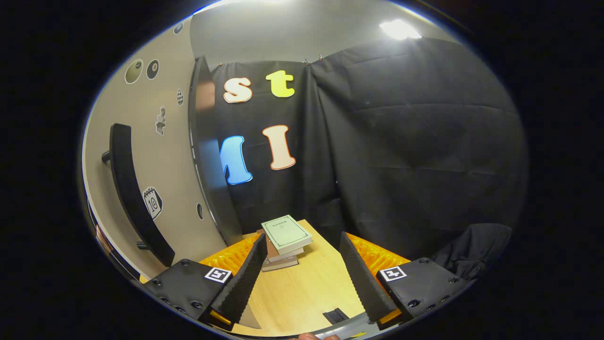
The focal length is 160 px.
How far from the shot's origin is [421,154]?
531mm

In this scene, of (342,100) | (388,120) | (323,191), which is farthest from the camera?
(323,191)

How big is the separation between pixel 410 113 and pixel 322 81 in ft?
1.950

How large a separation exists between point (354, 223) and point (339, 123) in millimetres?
658

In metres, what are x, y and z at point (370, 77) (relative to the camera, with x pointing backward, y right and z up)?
(-0.600, 0.373, 0.599)

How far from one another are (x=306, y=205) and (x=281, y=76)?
995 millimetres

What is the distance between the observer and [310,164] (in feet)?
2.890

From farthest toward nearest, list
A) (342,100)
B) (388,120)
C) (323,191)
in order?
(323,191) → (342,100) → (388,120)

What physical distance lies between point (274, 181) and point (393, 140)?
0.679 m

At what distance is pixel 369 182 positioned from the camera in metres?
0.736

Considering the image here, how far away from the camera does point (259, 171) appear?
79.4 cm

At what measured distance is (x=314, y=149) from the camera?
87.4 centimetres

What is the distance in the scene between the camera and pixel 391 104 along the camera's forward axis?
22.59 inches

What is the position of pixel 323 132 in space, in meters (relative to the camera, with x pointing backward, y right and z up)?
(-0.859, 0.123, 0.273)

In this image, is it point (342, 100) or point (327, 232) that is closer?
point (342, 100)

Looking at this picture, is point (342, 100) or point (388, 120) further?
point (342, 100)

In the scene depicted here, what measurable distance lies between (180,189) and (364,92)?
2.924 ft

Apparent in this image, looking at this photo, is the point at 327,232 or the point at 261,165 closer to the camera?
the point at 261,165

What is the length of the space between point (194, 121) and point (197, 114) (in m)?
0.034

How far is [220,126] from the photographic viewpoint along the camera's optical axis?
67.6 centimetres

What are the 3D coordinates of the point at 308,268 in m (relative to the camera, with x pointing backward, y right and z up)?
(-0.480, 0.022, -0.424)

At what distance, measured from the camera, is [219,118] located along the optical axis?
26.32 inches

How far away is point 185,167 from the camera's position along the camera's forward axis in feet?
0.821
